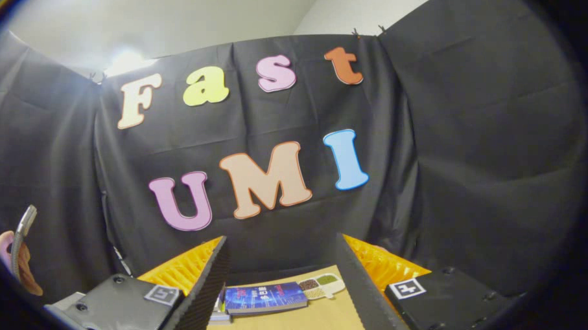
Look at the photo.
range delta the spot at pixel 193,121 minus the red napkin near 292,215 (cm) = Not found
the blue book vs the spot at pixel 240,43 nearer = blue book
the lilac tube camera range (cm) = No lilac tube in this image
